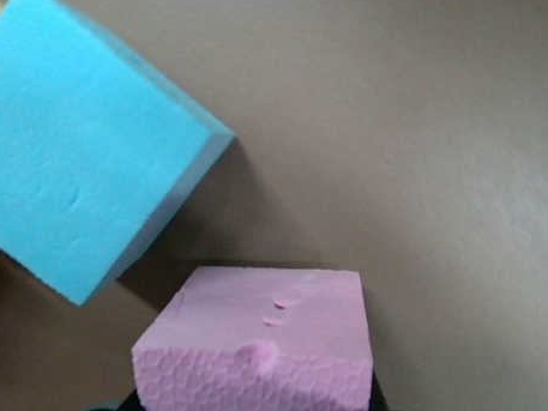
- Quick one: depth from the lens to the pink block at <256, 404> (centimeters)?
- 11.6cm
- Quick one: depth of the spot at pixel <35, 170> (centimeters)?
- 12.2cm
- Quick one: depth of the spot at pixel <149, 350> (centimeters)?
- 11.5cm
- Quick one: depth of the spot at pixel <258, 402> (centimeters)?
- 11.5cm
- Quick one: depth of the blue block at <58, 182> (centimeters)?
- 12.3cm
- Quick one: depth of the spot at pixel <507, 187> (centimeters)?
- 18.0cm
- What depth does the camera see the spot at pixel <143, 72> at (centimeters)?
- 12.1cm
